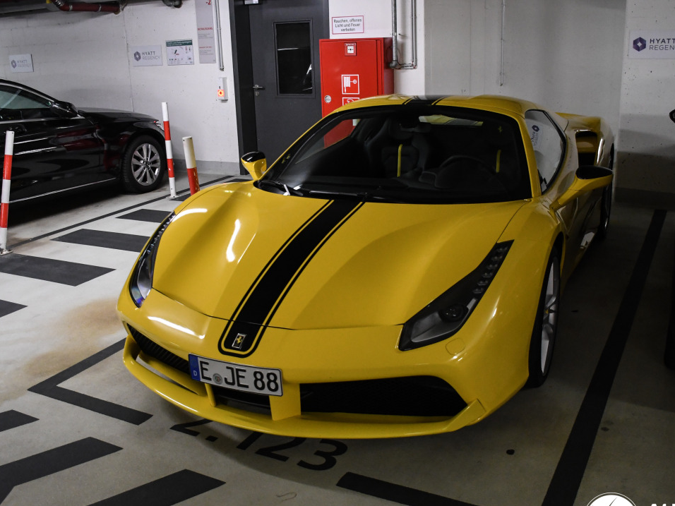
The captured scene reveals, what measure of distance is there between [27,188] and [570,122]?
16.2ft

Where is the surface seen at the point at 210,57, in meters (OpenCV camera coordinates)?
(-1.64, -2.54, 8.62)

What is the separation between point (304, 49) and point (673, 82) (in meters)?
4.17

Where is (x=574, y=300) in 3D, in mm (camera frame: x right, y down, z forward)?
(1499, 304, 4149)

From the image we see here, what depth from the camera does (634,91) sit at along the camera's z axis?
6.17m

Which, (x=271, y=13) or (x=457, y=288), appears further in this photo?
(x=271, y=13)

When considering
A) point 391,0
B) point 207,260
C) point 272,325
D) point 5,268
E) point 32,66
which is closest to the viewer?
point 272,325

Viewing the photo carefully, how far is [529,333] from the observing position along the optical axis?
101 inches

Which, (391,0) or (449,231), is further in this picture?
(391,0)

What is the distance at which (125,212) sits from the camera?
690cm

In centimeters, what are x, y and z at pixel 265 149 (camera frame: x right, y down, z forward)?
(-95, -137, 883)

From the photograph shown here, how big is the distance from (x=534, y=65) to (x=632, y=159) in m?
1.92

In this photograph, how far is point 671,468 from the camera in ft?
8.11

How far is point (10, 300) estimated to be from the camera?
456 cm

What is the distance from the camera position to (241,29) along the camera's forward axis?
8.36 m

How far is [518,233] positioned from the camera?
275 cm

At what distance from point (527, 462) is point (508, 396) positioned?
1.03 ft

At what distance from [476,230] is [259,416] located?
3.83 feet

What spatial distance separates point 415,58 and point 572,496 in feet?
18.6

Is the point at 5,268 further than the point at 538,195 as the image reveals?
Yes

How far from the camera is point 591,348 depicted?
3.50 metres

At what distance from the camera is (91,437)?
9.37 feet

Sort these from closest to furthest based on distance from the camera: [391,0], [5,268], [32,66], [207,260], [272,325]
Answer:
[272,325] → [207,260] → [5,268] → [391,0] → [32,66]
